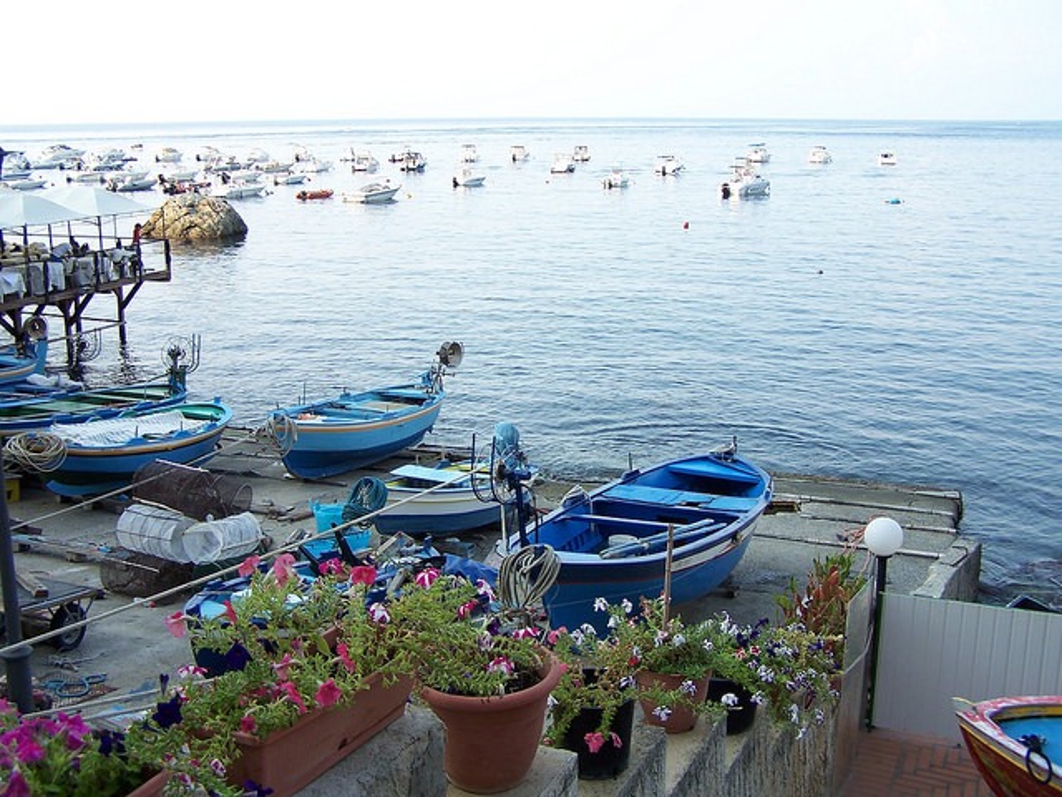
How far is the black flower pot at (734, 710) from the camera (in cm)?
612.1
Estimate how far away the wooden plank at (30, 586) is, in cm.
1002.0
